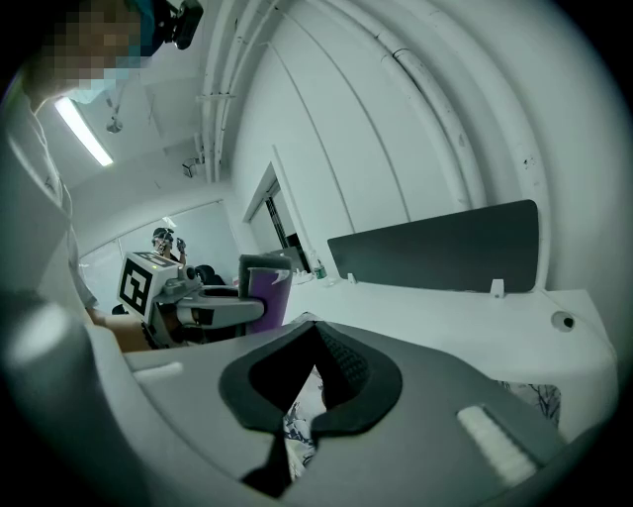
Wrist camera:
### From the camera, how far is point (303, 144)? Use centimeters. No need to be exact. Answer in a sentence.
Along the camera's viewing axis, point (303, 144) is 83 cm out.

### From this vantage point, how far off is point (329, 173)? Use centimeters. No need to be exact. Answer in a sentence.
Point (329, 173) sits 77 cm from the camera.

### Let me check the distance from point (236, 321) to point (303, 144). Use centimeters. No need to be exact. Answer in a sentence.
A string stretched from point (236, 321) to point (303, 144) would measure 100 cm.

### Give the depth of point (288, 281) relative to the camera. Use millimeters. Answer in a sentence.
In camera coordinates, point (288, 281) has a depth of 186 mm.

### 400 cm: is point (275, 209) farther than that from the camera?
No

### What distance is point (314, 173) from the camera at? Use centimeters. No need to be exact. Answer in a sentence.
Relative to the camera, point (314, 173) sits at a depth of 86 cm.

